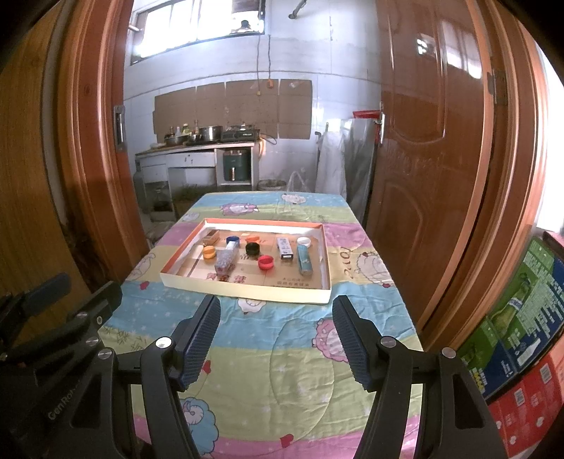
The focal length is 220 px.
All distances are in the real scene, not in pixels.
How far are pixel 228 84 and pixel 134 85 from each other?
1.28 meters

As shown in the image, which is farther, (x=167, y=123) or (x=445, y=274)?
(x=167, y=123)

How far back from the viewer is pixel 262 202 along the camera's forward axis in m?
0.72

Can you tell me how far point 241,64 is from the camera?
5.536ft

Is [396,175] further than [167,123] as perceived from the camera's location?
No

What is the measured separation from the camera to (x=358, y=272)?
0.41 m

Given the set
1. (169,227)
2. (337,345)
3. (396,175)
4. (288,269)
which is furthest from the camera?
(169,227)

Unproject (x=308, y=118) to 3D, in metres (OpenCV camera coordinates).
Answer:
(0.320, -1.268, 1.978)

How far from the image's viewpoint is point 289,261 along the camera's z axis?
17.08 inches

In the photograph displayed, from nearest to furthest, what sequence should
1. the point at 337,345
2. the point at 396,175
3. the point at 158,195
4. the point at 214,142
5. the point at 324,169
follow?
the point at 337,345 < the point at 396,175 < the point at 324,169 < the point at 214,142 < the point at 158,195

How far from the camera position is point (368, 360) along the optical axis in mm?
68

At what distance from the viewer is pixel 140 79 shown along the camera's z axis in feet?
5.51

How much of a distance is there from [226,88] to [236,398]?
2468 millimetres

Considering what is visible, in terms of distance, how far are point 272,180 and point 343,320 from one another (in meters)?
2.27

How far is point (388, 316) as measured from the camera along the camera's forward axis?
0.31 metres

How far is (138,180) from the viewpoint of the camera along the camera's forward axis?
2.04m

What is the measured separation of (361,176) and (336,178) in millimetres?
250

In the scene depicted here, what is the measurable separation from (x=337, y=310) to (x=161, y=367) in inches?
3.47

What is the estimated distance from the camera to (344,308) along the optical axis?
3.99 inches

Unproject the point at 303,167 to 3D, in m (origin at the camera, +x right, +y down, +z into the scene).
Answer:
(0.271, -0.793, 2.224)

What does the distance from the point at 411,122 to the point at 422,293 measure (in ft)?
2.15

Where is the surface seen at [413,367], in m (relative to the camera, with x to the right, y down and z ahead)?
(0.053, 0.049, 0.062)

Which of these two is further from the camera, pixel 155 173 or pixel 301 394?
pixel 155 173
